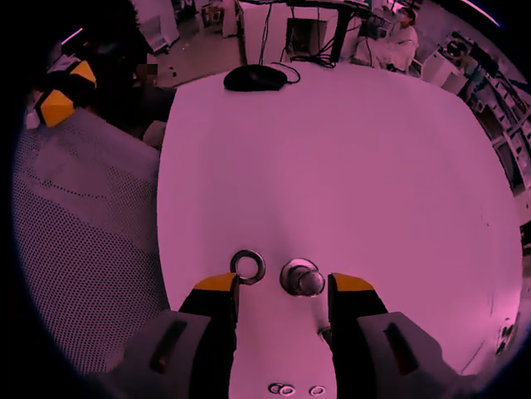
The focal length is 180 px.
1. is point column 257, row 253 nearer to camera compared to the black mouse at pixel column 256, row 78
Yes
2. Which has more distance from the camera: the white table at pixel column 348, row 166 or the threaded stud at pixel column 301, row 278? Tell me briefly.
Farther: the white table
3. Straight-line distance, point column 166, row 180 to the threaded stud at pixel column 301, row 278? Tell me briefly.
It's about 0.208 metres.
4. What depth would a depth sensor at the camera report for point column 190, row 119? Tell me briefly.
Around 0.242 metres.
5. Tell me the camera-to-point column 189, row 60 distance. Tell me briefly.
I'd estimate 1.878 metres.
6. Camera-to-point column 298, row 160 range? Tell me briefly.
Point column 298, row 160 sits about 0.211 metres away.
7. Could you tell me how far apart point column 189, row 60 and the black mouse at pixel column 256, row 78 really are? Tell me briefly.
roughly 2.913 metres
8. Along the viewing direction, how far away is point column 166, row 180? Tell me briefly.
0.203 metres from the camera.
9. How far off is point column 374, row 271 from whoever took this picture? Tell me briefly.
Approximately 0.163 metres.
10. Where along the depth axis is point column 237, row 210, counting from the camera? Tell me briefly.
0.188 metres from the camera.
